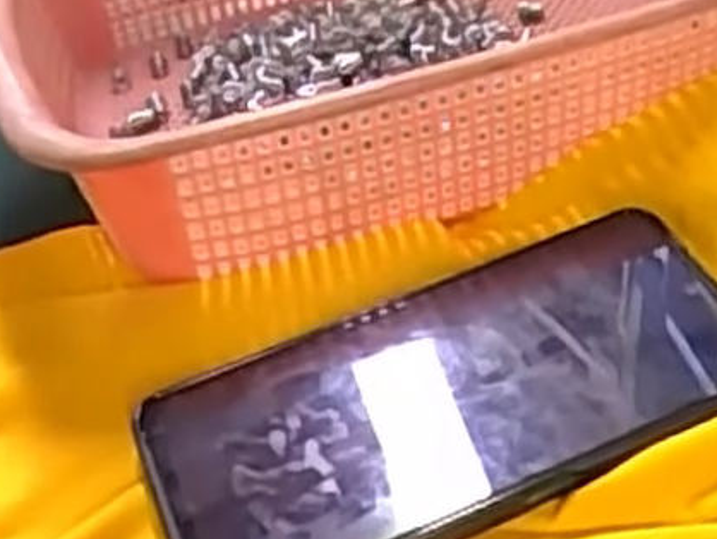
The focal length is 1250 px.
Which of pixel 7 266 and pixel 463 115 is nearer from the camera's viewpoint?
pixel 463 115

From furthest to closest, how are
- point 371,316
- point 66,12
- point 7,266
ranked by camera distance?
point 66,12 > point 7,266 > point 371,316

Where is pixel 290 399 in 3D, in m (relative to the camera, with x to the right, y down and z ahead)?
(-0.018, 0.035, 0.340)

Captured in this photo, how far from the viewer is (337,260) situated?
0.386 meters

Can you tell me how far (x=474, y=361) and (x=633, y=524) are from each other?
0.062 metres

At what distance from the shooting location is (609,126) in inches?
15.35

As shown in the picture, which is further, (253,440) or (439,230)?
(439,230)

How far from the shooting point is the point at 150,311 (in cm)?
38.8

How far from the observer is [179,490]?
323 mm

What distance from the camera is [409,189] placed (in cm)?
38.5

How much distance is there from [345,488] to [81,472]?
78 millimetres

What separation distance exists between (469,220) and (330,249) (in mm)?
48

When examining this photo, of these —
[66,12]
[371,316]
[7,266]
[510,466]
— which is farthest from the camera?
[66,12]

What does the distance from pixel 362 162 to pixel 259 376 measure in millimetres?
73

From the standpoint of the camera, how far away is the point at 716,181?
36.2 cm

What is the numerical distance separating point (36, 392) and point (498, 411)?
5.40 inches

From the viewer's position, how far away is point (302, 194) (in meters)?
0.374

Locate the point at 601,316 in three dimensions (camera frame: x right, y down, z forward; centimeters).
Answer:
(6.7, 1.3, 34.3)

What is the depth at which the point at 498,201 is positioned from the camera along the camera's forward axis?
1.313 feet

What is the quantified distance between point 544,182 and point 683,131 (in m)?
0.048

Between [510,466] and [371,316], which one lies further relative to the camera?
[371,316]

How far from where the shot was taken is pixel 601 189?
38.8 cm

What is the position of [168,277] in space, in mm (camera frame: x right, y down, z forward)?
(-59, 2, 396)
